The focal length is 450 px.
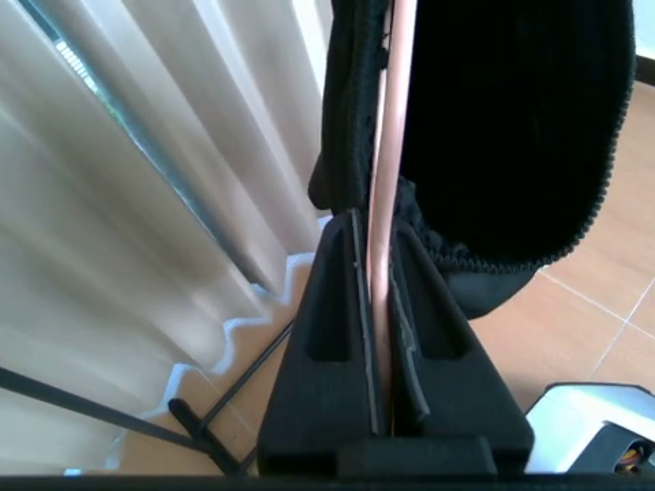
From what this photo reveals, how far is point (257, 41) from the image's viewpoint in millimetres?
905

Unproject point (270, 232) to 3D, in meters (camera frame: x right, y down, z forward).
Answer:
(-0.160, -0.036, 1.270)

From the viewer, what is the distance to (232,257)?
1.152 metres

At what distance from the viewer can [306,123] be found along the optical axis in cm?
111.4

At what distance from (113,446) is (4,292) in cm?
64.6

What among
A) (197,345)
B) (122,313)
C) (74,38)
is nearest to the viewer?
(74,38)

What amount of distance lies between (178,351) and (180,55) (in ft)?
2.436

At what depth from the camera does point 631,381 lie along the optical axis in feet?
3.402

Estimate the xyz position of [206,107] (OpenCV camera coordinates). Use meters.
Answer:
(-0.240, -0.275, 0.892)

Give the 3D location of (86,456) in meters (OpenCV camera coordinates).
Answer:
(-0.620, 0.543, 1.149)

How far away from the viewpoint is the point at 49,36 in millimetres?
645

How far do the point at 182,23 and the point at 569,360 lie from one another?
112.2 cm

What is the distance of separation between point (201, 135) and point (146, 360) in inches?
24.71

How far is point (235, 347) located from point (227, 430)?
9.22 inches

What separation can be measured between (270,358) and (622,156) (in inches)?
48.63

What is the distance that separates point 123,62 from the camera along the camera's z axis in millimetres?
711

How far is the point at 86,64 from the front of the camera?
687 mm

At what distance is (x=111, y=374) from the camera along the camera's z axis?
3.556 feet

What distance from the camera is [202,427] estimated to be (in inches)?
47.35

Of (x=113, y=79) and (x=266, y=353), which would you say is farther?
(x=266, y=353)

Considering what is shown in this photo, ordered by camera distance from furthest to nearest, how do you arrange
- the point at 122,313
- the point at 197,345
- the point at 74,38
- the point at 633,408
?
the point at 197,345, the point at 122,313, the point at 633,408, the point at 74,38
